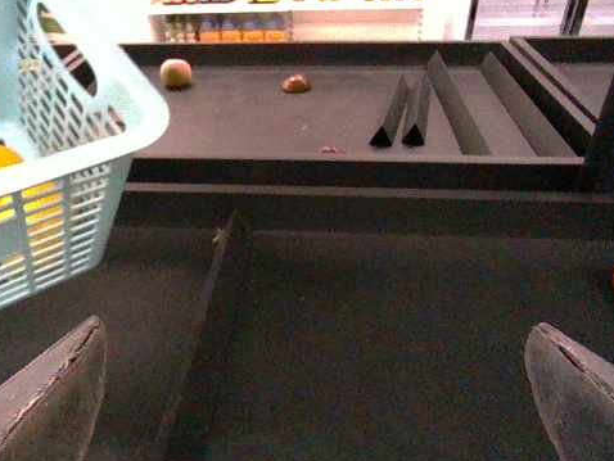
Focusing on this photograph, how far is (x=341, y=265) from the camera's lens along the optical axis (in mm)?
762

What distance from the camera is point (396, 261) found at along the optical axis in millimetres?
772

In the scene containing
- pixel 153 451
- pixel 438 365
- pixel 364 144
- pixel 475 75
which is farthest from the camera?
pixel 475 75

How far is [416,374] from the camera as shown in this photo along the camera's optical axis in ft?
1.970

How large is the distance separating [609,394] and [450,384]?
21.35 inches

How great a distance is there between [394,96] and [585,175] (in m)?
0.545

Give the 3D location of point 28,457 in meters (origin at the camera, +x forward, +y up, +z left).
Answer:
(0.070, -0.033, 0.040)

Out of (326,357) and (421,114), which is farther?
(421,114)

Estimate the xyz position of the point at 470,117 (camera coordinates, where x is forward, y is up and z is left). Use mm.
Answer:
(1144, 249, -359)

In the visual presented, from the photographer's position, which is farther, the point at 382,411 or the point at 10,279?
the point at 382,411

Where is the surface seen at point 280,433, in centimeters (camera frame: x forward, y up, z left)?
(53.2, -21.1, 2.8)

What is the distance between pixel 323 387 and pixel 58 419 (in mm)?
530

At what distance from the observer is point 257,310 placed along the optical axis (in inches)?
26.80

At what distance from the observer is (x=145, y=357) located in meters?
0.603

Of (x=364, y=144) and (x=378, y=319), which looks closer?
(x=378, y=319)

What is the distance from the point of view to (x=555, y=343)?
0.094 metres

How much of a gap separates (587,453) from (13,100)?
0.550 metres

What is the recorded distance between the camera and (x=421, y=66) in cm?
150.4

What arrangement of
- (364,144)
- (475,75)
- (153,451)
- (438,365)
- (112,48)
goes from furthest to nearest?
(475,75), (364,144), (438,365), (153,451), (112,48)

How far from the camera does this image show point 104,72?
35.1 cm

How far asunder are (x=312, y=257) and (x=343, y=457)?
323 mm

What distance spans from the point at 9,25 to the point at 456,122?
37.16 inches

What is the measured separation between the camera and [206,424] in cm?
53.1
